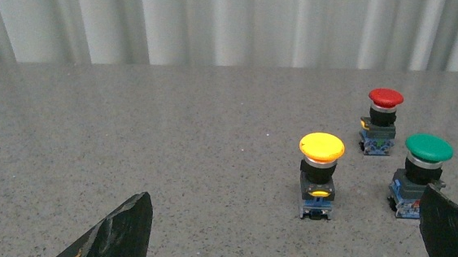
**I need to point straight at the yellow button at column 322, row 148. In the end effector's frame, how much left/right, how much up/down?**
right by 5.1 cm; down by 8.2 cm

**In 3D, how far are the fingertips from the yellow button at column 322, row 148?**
17.9 cm

